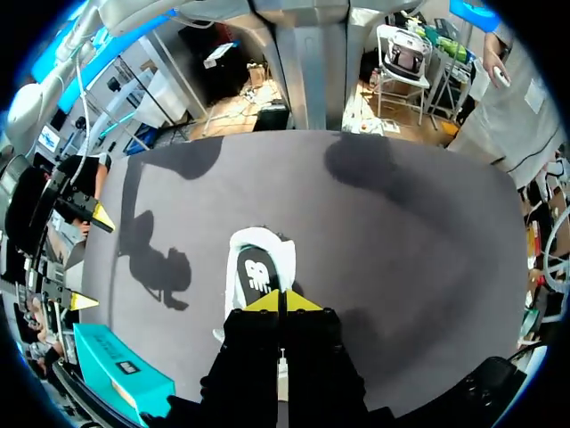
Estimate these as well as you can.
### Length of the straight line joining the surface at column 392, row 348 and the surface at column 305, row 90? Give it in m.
Estimated: 0.761 m.

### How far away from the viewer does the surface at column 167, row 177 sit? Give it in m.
0.452 m from the camera.

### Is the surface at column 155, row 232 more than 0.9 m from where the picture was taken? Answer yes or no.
no

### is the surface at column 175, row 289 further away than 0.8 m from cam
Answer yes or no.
no

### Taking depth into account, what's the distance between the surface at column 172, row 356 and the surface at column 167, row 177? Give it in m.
About 0.465 m, straight-line.

